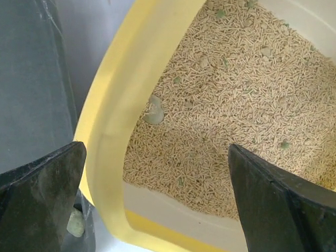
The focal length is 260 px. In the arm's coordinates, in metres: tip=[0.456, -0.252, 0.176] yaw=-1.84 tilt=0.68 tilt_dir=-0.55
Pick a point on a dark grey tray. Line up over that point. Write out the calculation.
Dark grey tray: pixel (6, 68)
Going straight down, the gripper lands at: (143, 109)
Gap right in the image ≈ -0.135 m
Gap up in the image ≈ 0.043 m
Image right, in the arm's axes = (cos(yaw), sin(yaw)) = (cos(-1.84), sin(-1.84)) = (-0.266, -0.964)
Image up, in the arm's axes = (-sin(yaw), cos(yaw)) = (0.964, -0.266)
Move = gap right × image right + gap up × image up = -0.135 × (-0.266, -0.964) + 0.043 × (0.964, -0.266) = (0.077, 0.119) m
Goal = tip + move = (0.456, -0.252) + (0.077, 0.119) = (0.533, -0.133) m
Length of the move = √(0.077² + 0.119²) = 0.142 m
Lined up already (within 0.02 m)? 0.142 ≥ 0.02, so no
